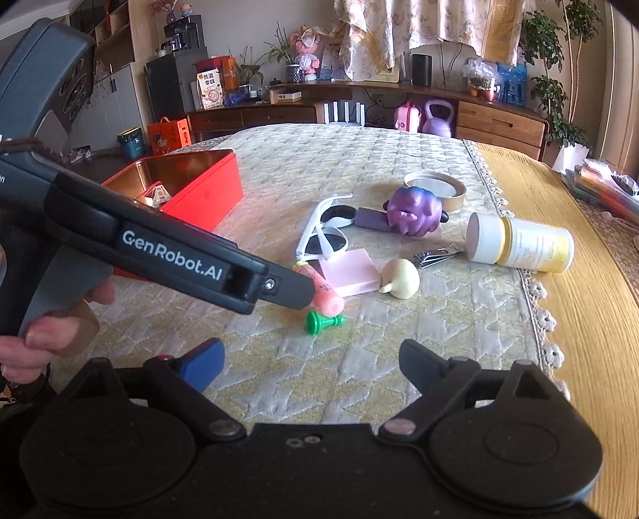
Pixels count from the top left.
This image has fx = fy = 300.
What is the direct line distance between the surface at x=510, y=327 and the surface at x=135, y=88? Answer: 316.7 centimeters
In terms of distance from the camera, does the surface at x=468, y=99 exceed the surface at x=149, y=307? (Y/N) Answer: Y
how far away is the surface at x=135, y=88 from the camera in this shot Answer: 203.5 centimeters
